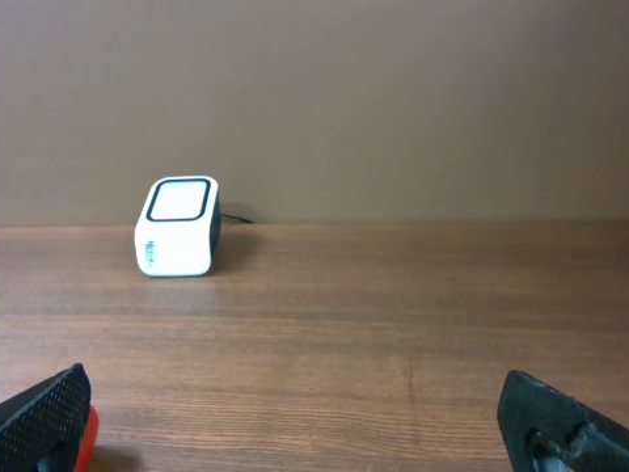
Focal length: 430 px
**i need the depth for the spot at pixel (115, 289)**
479 mm

**Estimate how far from the lens the spot at pixel (541, 432) is.**
82 mm

**From the camera's point of view, is the spot at pixel (385, 393) or the spot at pixel (252, 184) farther away?**
the spot at pixel (252, 184)

**Estimate the camera's range to the spot at pixel (290, 211).**
631 mm

**camera distance: the spot at pixel (471, 439) less than the spot at pixel (361, 321)? (Y/N)**
Y

**Could you tell me how far apart the spot at pixel (385, 393) and the spot at pixel (361, 321) really are?**
93 mm

**how far between the spot at pixel (115, 289) and the spot at pixel (252, 184)**
236 mm

